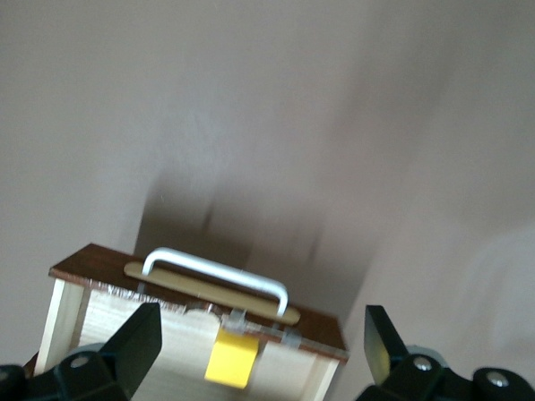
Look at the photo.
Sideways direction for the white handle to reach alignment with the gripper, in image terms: right.
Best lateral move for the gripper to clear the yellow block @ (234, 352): right.
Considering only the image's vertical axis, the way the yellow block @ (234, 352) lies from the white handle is down.
